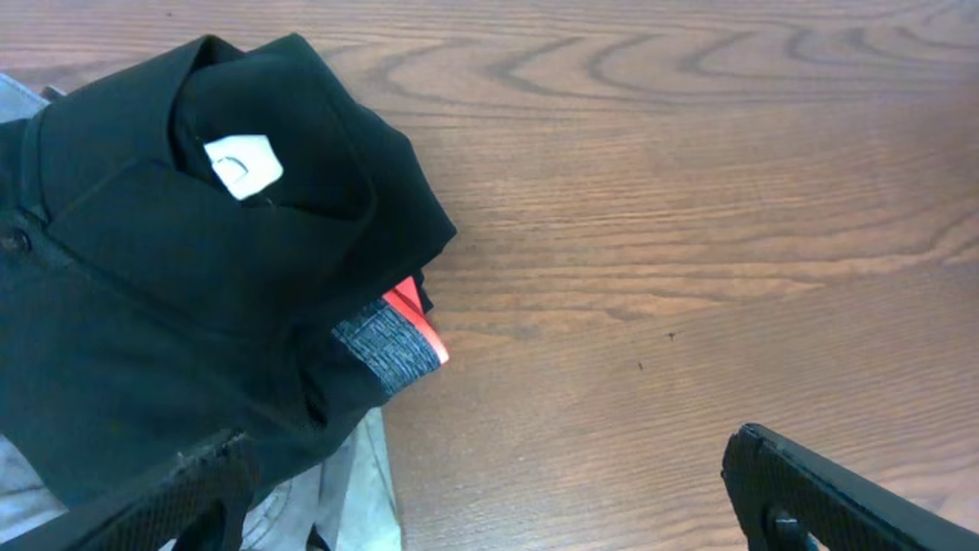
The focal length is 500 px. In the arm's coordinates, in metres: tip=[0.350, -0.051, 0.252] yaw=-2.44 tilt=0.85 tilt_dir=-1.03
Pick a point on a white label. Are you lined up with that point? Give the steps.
White label: at (247, 166)
Where the gripper would land if lowered straight down: (421, 466)
Offset right in the image ≈ -0.099 m
Offset up in the image ≈ 0.136 m
Image right, in the arm's axes = (cos(yaw), sin(yaw)) = (cos(-2.44), sin(-2.44)) = (-0.764, -0.645)
Image up, in the arm's axes = (-sin(yaw), cos(yaw)) = (0.645, -0.764)
Move = offset right × image right + offset up × image up = -0.099 × (-0.764, -0.645) + 0.136 × (0.645, -0.764) = (0.163, -0.040) m
Target = tip + move = (0.350, -0.051) + (0.163, -0.040) = (0.513, -0.091) m
Length of the move = √(0.163² + (-0.040)²) = 0.168 m
Lined up (within 0.02 m)? 0.168 ≥ 0.02, so no
